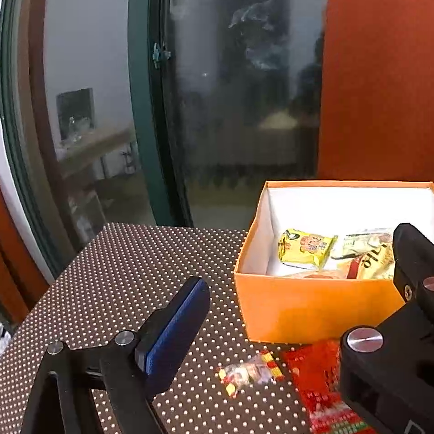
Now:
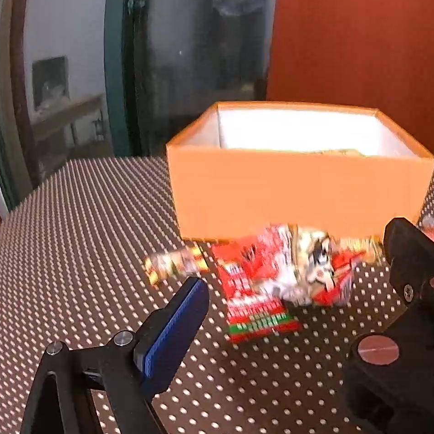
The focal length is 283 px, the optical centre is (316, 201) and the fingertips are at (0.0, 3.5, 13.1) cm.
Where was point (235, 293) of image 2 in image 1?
[316, 405]
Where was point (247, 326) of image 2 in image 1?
out of view
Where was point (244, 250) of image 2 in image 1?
[323, 371]
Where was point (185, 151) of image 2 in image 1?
[249, 277]
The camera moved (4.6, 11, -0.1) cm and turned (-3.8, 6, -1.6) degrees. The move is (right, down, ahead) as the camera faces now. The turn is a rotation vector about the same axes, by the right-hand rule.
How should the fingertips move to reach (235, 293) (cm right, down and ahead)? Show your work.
Same point in image 1: (316, 405)
Lens distortion: too large to triangulate
Depth ≈ 25.8 cm
Right of the camera ≈ -7.9 cm
Down from the camera ≈ 8.9 cm
Offset = (right, down, depth) − fingertips = (-7.9, 8.9, 25.8) − (0.0, 3.5, 13.1) = (-7.9, 5.4, 12.7) cm
Would closing now pinch that exact spot? no
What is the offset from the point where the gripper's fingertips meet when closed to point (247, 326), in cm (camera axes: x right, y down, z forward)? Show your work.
Same point in image 1: out of view, so can't triangulate
Depth ≈ 23.2 cm
Right of the camera ≈ -6.3 cm
Down from the camera ≈ 11.2 cm
Offset = (right, down, depth) − fingertips = (-6.3, 11.2, 23.2) − (0.0, 3.5, 13.1) = (-6.3, 7.7, 10.1) cm
Would closing now pinch that exact spot? no
